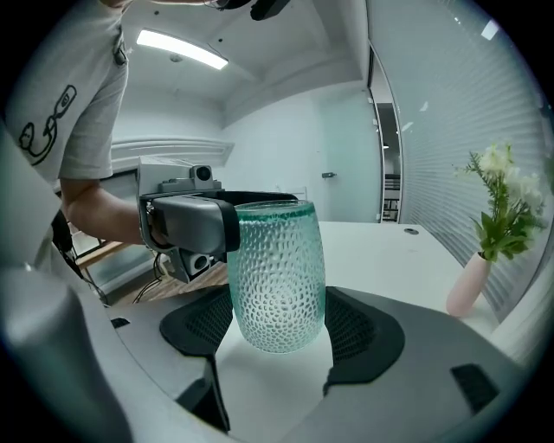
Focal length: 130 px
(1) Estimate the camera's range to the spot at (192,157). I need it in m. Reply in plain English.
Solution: The spot at (192,157) sits 2.24 metres from the camera.
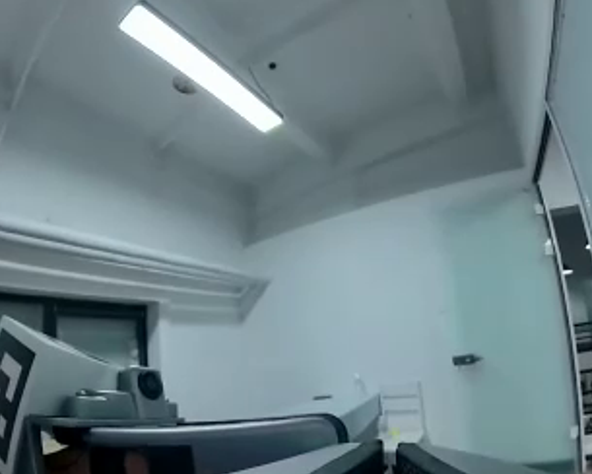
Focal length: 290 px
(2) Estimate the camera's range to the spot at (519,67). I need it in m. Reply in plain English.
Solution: The spot at (519,67) sits 1.41 metres from the camera.
